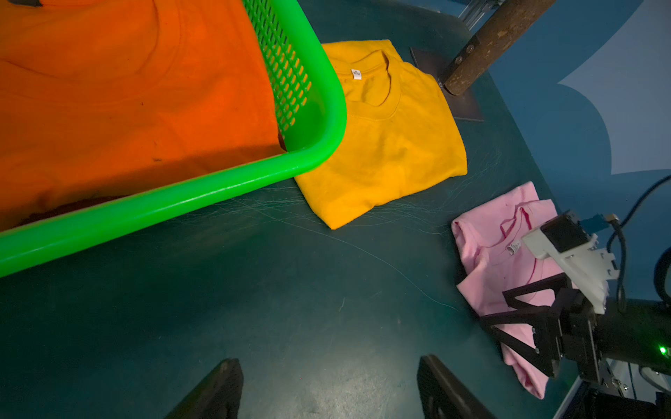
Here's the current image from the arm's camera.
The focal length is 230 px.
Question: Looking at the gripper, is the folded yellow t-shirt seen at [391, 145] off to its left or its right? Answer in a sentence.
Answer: Compared with the jaws, the folded yellow t-shirt seen at [391, 145] is off to the right.

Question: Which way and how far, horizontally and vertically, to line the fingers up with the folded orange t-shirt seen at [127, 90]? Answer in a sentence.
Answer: For the TCP to aim directly at the folded orange t-shirt seen at [127, 90], the required in-plane correction is 0.166 meters left and 0.089 meters up.

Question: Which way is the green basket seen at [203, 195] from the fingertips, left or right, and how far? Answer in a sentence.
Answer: The off-center distance of the green basket seen at [203, 195] from the gripper centerline is 0.071 meters left.

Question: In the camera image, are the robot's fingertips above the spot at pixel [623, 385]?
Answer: Yes.

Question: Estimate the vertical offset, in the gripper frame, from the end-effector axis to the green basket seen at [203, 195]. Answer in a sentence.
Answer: Relative to where the jaws point in the wrist view, the green basket seen at [203, 195] is 0.040 meters up.

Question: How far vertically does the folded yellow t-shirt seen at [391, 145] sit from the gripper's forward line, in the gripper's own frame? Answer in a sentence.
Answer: On the wrist cam picture, the folded yellow t-shirt seen at [391, 145] is away from where the fingers aim, vertically, by 0.027 meters up.

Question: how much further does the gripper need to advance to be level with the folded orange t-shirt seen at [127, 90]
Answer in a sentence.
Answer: The along-axis distance from the fingertips to the folded orange t-shirt seen at [127, 90] works out to 0.150 meters.

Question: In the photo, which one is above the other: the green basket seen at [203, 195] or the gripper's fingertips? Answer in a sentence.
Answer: The green basket seen at [203, 195] appears above the gripper's fingertips in the photo.

